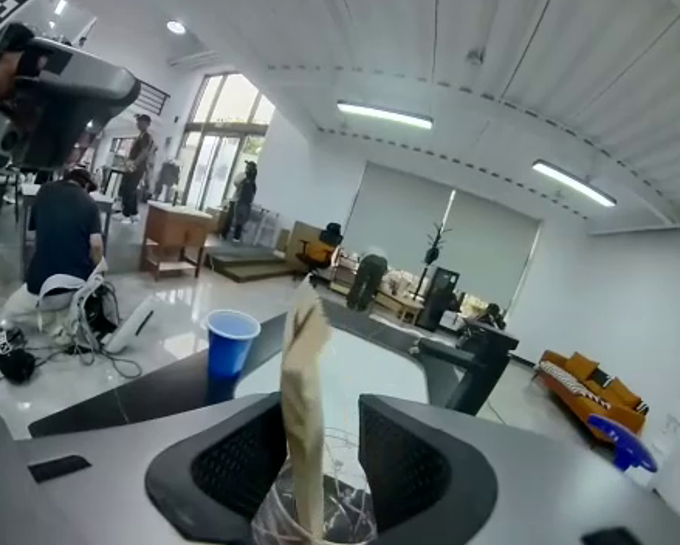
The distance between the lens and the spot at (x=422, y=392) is 0.5 meters.
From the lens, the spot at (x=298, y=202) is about 4.6 meters away.
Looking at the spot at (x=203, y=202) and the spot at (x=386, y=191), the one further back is the spot at (x=203, y=202).
